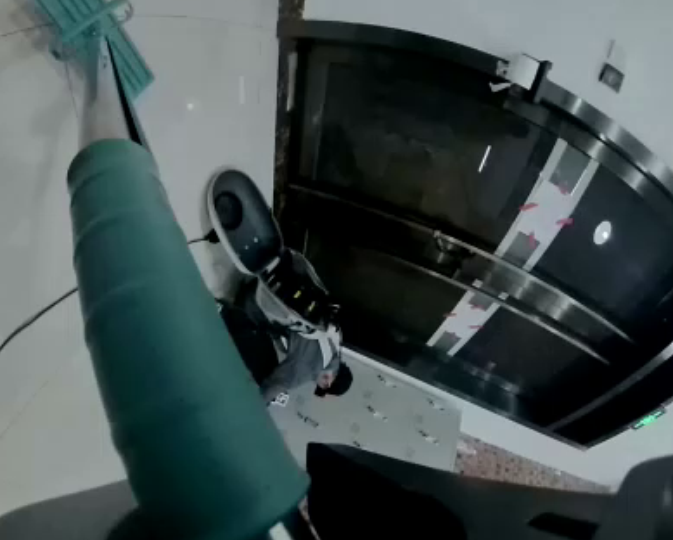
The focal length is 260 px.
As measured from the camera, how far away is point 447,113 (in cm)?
135.1

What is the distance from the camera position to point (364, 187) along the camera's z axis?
1707mm

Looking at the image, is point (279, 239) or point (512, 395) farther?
point (512, 395)

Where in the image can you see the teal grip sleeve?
(165, 362)

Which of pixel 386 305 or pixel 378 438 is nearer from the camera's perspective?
pixel 378 438

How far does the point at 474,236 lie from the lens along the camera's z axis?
1628 mm

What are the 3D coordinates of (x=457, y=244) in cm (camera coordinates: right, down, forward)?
(77.9, -17.4, 168.4)

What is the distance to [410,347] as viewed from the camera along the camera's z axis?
223.7 cm

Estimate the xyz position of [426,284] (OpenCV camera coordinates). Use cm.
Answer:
(64.6, 9.5, 188.4)

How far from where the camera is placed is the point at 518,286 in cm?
166.2

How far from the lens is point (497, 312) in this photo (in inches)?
70.61

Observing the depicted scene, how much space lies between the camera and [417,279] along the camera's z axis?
1884 mm

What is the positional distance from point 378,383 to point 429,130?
5.614ft

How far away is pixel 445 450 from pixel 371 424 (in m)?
0.621

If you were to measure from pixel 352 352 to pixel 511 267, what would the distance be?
1.301 m

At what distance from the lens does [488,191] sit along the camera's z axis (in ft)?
4.820

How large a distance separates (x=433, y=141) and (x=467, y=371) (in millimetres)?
1866

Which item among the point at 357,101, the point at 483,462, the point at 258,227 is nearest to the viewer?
the point at 258,227
